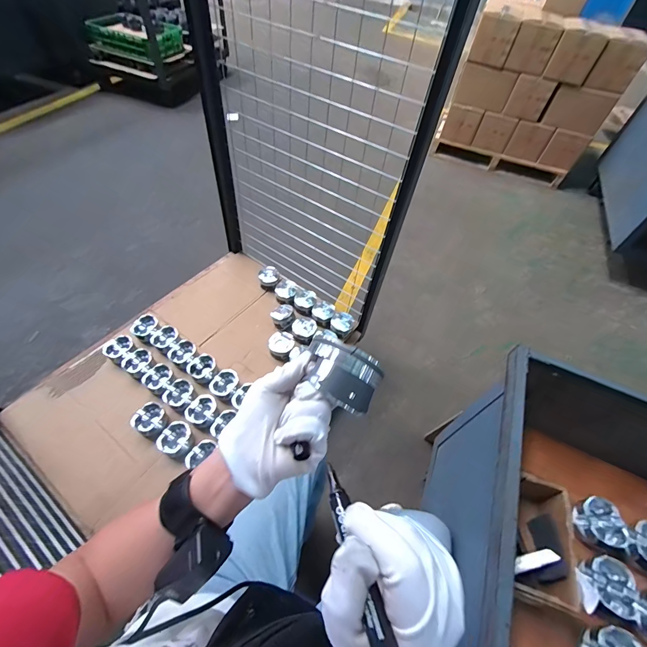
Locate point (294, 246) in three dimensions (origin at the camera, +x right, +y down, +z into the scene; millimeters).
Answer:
(-127, -336, 1432)

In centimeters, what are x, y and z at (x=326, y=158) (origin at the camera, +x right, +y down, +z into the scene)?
(0.7, -46.7, 93.3)

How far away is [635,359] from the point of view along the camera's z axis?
4.796ft

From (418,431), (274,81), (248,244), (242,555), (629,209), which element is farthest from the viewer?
(629,209)

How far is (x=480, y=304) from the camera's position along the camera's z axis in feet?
5.372

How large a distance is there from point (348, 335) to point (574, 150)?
6.913 ft

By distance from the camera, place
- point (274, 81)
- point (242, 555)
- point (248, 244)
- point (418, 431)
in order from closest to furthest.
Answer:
point (242, 555), point (274, 81), point (418, 431), point (248, 244)

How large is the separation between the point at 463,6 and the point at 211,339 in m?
1.082

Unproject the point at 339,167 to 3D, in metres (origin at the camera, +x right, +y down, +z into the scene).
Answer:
(0.045, -0.436, 0.923)

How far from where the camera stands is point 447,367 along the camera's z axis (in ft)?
4.716

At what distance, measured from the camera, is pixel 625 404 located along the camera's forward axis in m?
0.648

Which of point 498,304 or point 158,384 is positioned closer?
point 158,384

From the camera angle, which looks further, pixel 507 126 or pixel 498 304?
pixel 507 126

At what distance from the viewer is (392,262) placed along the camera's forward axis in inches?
68.85

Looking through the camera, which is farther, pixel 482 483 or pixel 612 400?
pixel 612 400

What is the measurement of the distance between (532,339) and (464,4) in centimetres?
135.1

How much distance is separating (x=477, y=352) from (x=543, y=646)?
101.0cm

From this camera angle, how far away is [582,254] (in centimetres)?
189.9

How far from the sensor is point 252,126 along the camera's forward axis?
3.290 ft

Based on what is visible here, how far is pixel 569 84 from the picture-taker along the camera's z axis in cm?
195.4

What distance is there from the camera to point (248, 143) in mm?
1051

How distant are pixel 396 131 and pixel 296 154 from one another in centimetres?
32.8

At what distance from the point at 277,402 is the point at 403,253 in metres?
1.648
